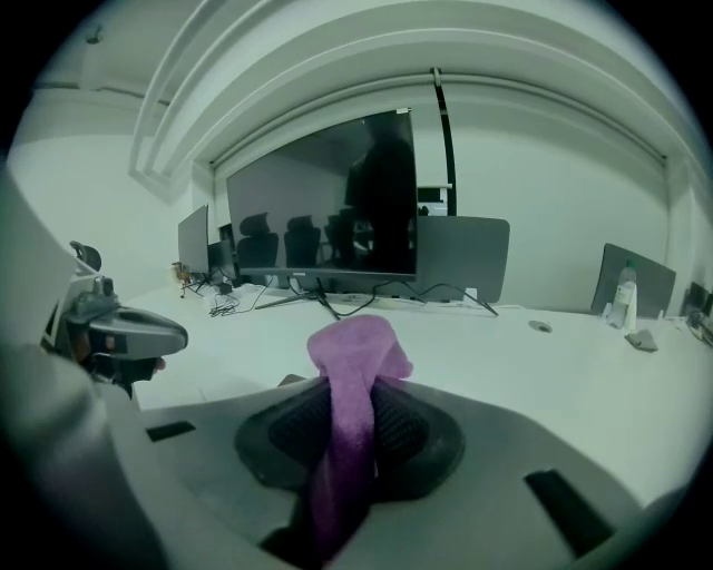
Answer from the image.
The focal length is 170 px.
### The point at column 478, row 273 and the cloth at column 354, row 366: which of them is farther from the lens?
point at column 478, row 273

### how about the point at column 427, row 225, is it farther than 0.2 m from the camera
yes

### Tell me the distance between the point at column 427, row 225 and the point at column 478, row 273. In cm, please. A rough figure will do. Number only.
19

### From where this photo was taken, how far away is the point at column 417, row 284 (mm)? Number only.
480

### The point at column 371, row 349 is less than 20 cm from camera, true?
yes

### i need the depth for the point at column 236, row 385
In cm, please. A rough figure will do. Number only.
21

